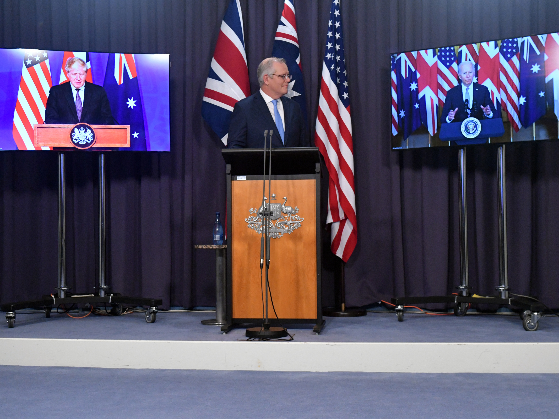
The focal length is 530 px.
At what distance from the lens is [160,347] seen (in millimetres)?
2647

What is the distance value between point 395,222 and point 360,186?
1.26 feet

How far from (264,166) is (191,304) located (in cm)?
186

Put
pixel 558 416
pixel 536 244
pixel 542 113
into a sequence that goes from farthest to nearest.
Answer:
pixel 536 244 → pixel 542 113 → pixel 558 416

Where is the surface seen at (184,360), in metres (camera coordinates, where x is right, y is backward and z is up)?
(-0.48, -2.63, -0.75)

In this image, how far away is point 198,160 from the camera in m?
4.21

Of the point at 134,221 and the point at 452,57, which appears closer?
the point at 452,57

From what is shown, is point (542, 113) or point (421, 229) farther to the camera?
point (421, 229)

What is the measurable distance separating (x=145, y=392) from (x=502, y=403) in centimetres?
141

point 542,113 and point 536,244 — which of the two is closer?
point 542,113

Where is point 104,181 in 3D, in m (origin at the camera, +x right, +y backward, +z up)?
(-1.27, -3.82, 0.20)

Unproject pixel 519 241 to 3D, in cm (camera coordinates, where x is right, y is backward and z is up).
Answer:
(177, -391, -23)

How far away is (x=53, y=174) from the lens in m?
4.23

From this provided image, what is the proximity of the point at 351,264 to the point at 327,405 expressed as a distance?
214cm

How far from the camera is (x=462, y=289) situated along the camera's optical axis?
3543mm

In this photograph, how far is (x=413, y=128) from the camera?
3.61m

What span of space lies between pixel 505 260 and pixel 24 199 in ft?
11.9

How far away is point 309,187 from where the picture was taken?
3.03 m

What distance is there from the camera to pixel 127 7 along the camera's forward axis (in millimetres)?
4271

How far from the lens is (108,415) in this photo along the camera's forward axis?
6.16 ft

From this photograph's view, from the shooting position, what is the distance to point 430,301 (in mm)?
3496

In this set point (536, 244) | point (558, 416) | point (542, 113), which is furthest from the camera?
point (536, 244)

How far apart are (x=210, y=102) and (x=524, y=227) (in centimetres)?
251
